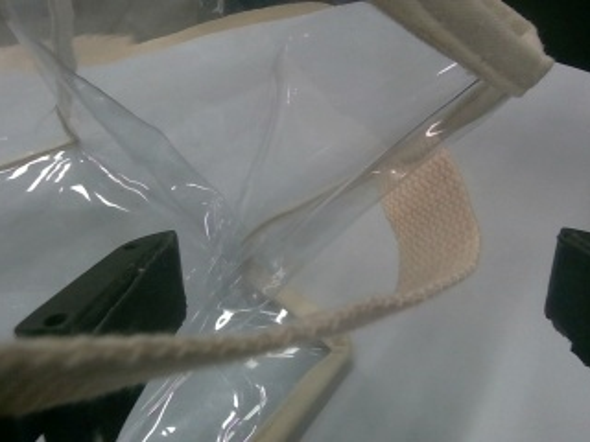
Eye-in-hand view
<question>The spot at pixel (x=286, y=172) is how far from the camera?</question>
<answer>284 mm.</answer>
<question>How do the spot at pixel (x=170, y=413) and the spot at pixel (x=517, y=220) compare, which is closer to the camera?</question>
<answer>The spot at pixel (x=170, y=413).</answer>
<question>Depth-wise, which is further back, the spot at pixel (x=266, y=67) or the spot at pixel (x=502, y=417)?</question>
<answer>The spot at pixel (x=266, y=67).</answer>
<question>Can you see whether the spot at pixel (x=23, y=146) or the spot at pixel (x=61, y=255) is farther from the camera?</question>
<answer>The spot at pixel (x=23, y=146).</answer>
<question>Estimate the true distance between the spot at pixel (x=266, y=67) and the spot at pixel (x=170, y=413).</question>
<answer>352 mm.</answer>
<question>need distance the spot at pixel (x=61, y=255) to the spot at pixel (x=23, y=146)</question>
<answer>118 mm.</answer>
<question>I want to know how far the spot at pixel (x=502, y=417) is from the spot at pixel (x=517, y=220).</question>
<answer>143 mm.</answer>
